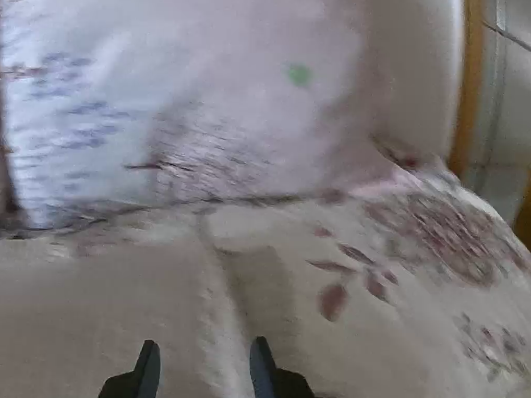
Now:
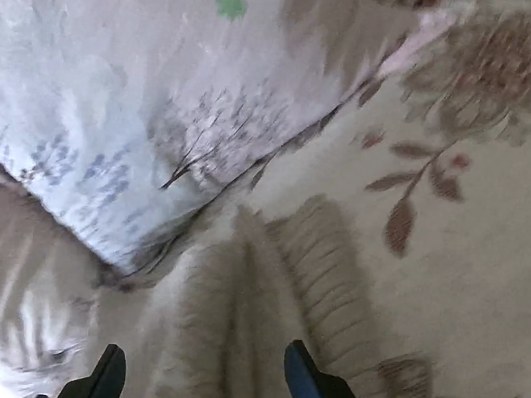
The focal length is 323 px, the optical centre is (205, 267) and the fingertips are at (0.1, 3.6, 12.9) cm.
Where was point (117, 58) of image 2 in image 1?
[190, 42]
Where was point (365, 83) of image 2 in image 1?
[334, 192]
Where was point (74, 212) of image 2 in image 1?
[29, 136]
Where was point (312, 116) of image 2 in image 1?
[283, 191]
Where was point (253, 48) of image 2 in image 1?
[288, 114]
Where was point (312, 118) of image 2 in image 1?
[282, 193]
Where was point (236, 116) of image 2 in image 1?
[237, 152]
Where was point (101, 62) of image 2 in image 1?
[176, 34]
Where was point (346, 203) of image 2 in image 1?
[290, 265]
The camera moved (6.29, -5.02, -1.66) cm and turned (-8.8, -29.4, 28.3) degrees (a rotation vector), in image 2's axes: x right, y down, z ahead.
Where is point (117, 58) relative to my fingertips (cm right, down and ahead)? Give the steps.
Same point in image 1: (190, 42)
Lens distortion: too large to triangulate
Depth ≈ 20.6 cm
Right of the camera ≈ -6.8 cm
Down from the camera ≈ -16.3 cm
Offset = (right, down, depth) - fingertips = (-6.8, -16.3, 20.6) - (0.1, 3.6, 12.9) = (-6.9, -19.9, 7.7) cm
Is that point where the fingertips would close? no
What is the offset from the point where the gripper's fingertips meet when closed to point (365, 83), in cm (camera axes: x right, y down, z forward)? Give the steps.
Same point in image 1: (334, 192)
Lens distortion: too large to triangulate
Depth ≈ 21.8 cm
Right of the camera ≈ 13.7 cm
Down from the camera ≈ -15.8 cm
Offset = (right, down, depth) - fingertips = (13.7, -15.8, 21.8) - (0.1, 3.6, 12.9) = (13.6, -19.4, 8.9) cm
Is that point where the fingertips would close? no
